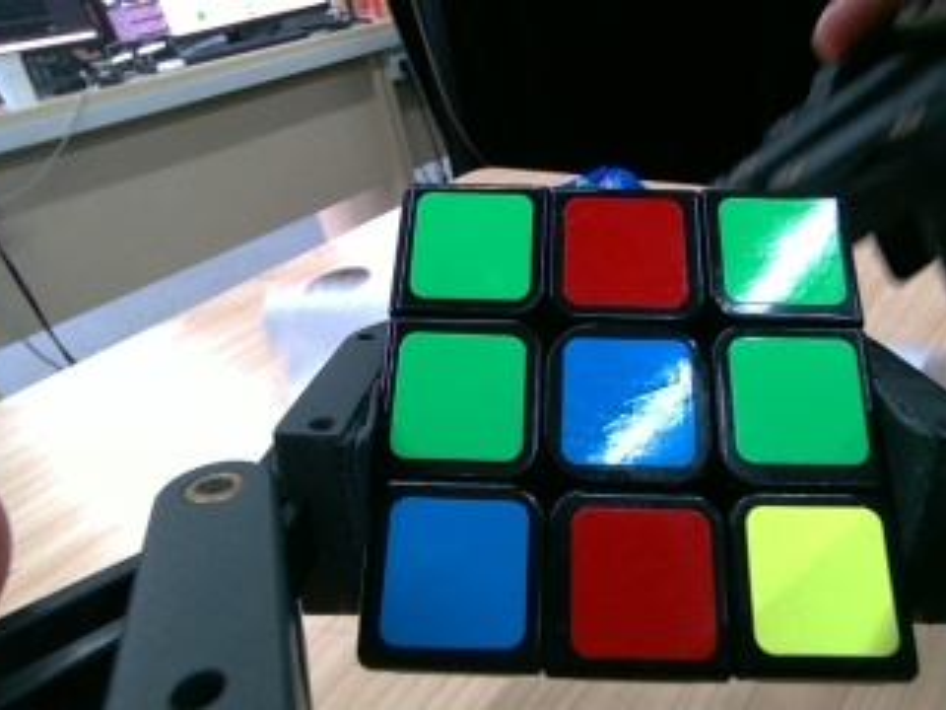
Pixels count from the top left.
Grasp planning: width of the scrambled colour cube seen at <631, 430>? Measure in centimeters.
5.7 cm
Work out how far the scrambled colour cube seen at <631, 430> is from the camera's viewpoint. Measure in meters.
0.075 m
